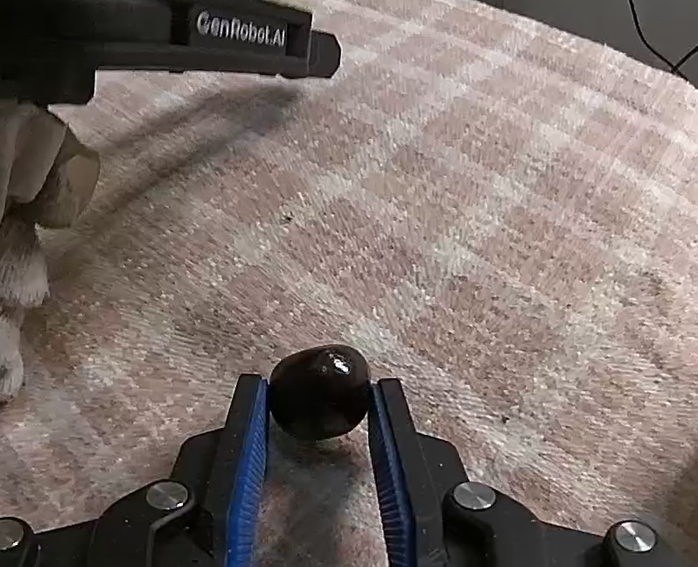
- Does the surface at (67, 533) lie beyond 1 inch of the camera?
- yep
- how much deeper in the frame is the surface at (411, 51) than the surface at (31, 417)
- 4.1 inches
- How far back from the lens is the surface at (577, 447)?
- 4.9 inches
